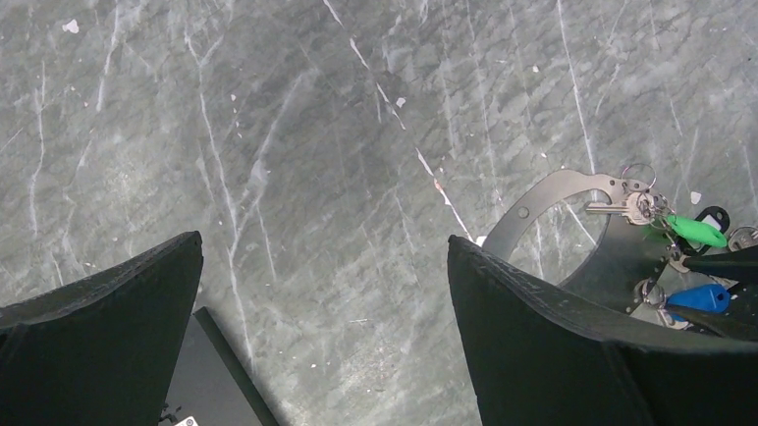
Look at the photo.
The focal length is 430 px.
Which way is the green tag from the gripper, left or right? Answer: Right
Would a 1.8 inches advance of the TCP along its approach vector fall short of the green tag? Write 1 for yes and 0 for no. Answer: 1
